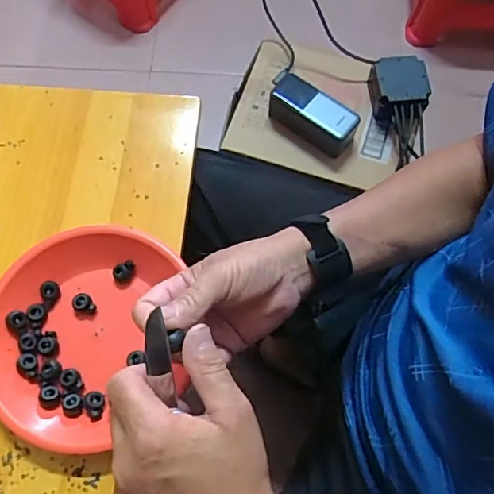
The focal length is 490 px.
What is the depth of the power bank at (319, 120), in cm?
73.1
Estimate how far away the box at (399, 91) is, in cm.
75.4
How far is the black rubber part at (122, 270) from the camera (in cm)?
48.0
